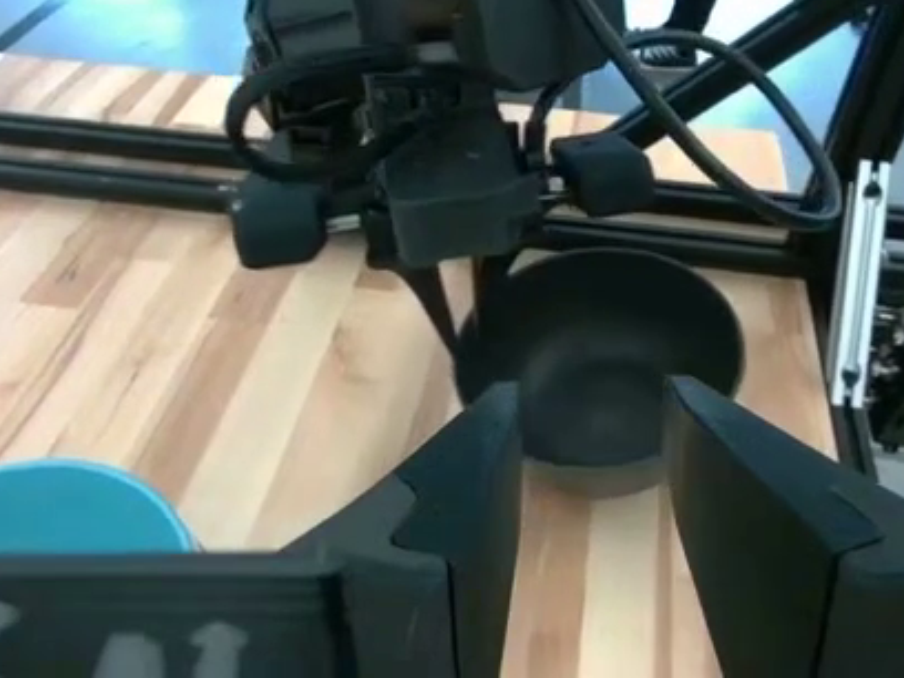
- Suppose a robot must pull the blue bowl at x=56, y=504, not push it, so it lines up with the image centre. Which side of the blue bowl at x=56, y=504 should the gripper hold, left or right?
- right
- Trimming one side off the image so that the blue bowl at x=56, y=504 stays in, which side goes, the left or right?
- right
